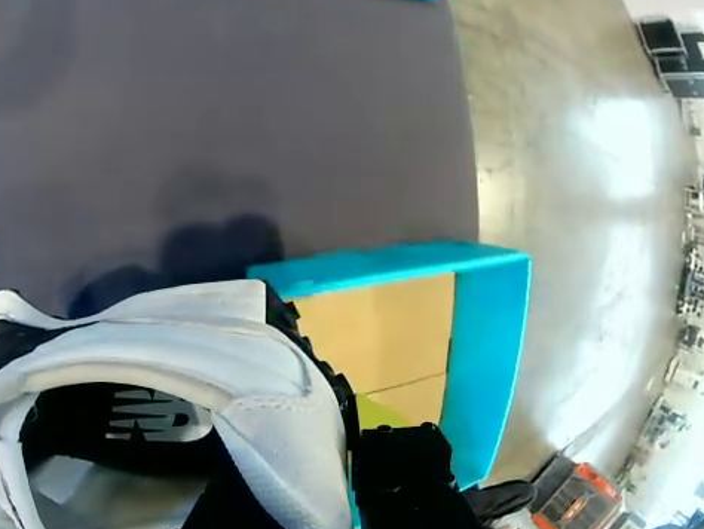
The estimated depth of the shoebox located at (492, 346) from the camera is 15 inches.
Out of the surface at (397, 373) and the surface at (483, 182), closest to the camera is the surface at (397, 373).
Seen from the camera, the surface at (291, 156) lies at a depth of 14 inches.
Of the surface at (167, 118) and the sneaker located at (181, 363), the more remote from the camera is the surface at (167, 118).
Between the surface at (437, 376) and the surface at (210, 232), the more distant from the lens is the surface at (437, 376).
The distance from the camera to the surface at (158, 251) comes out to 12 inches.
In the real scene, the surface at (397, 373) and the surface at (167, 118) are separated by 18 inches, point to point.
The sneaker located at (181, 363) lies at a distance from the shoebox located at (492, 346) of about 16 inches.
